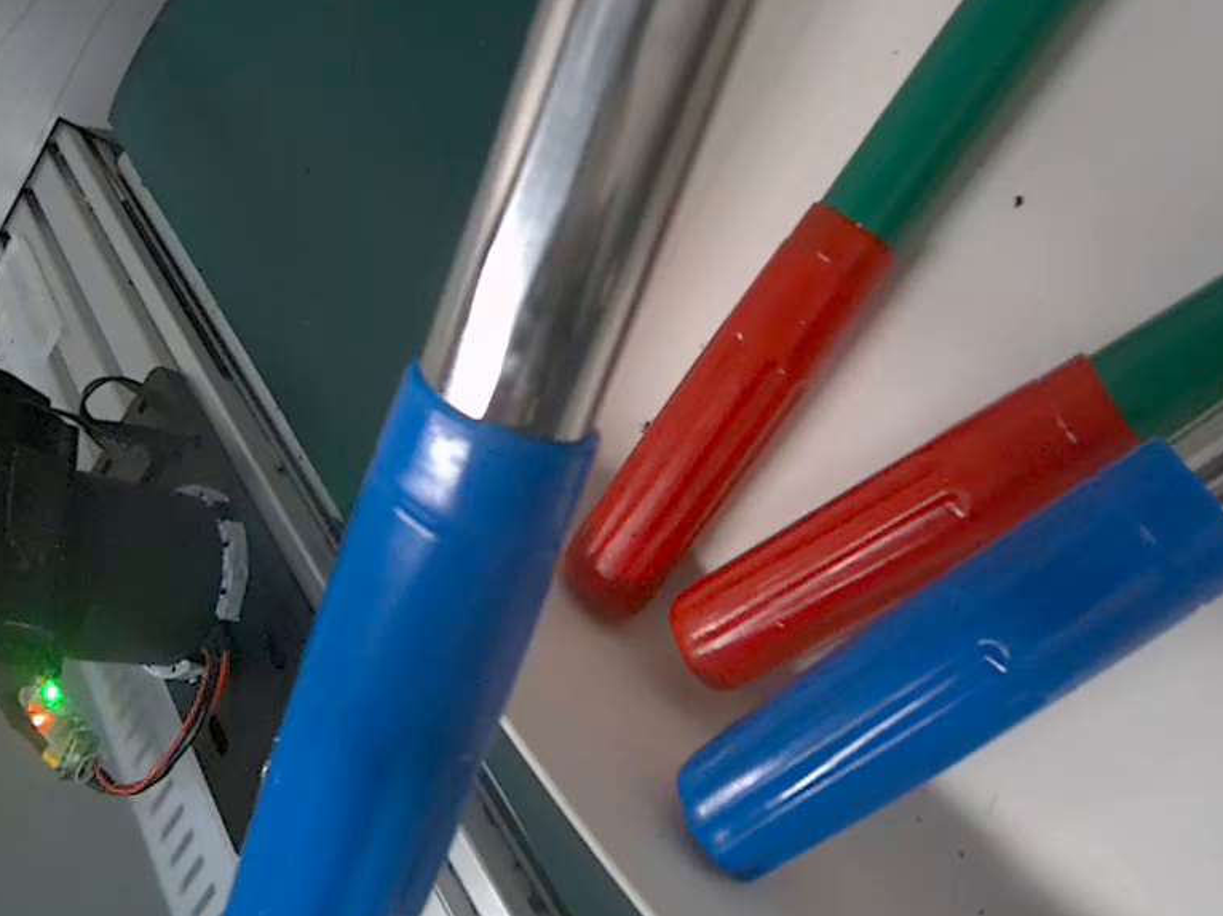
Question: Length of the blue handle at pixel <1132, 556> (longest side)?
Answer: Approximately 11.0 centimeters.

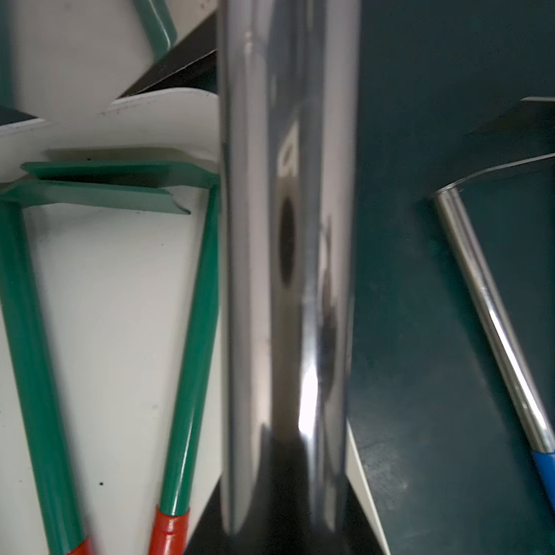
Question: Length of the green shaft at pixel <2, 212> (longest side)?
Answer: Approximately 22.6 centimeters.

